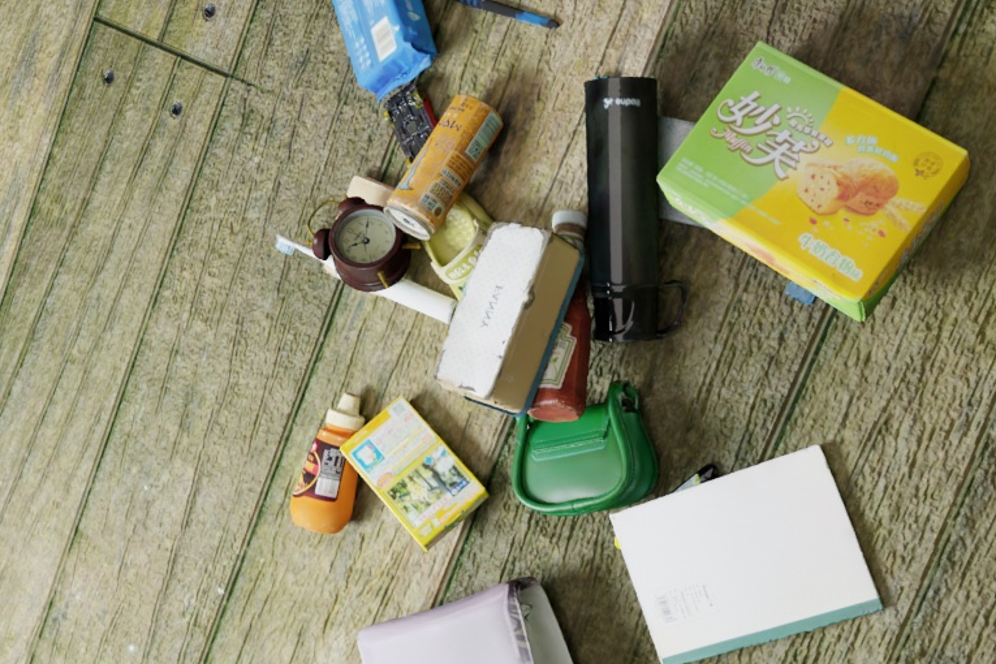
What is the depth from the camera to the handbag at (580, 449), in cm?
113.9
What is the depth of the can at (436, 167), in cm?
120.5
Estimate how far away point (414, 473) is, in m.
1.21
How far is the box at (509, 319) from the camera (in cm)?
110.0
